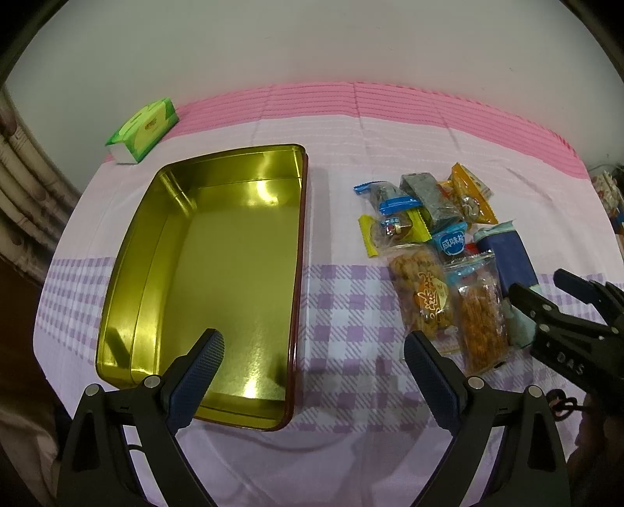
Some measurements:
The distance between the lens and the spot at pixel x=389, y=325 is 18 centimeters.
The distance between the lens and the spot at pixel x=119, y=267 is 17 centimeters.
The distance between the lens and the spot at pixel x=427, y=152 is 26 centimeters.
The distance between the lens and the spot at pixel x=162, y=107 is 31 centimeters.
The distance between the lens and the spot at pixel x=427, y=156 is 26 centimeters.
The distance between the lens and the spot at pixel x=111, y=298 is 16 centimeters.
